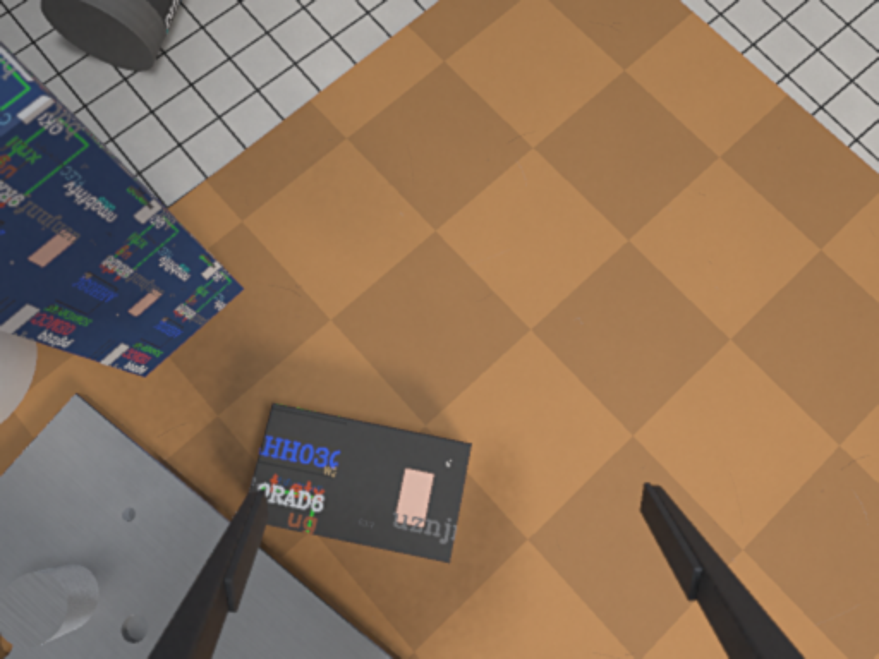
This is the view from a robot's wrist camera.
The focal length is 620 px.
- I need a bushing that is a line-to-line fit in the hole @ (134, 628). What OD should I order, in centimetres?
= 1.0
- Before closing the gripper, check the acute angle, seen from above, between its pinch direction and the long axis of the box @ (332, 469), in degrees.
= 12
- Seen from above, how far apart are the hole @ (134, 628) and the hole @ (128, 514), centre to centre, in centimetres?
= 4.0
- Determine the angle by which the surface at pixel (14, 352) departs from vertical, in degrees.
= 7
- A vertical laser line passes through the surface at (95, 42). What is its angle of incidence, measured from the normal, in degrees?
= 90
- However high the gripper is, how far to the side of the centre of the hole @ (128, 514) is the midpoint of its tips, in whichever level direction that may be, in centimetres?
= 11.8
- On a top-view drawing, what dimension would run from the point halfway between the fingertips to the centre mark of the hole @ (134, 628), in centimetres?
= 12.1
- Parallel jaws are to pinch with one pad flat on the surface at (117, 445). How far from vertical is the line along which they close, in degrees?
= 1
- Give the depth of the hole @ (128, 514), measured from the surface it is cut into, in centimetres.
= 0.5
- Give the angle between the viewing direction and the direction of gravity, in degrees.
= 13
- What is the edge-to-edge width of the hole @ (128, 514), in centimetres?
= 0.5
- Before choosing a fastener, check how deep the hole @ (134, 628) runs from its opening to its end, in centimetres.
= 0.5
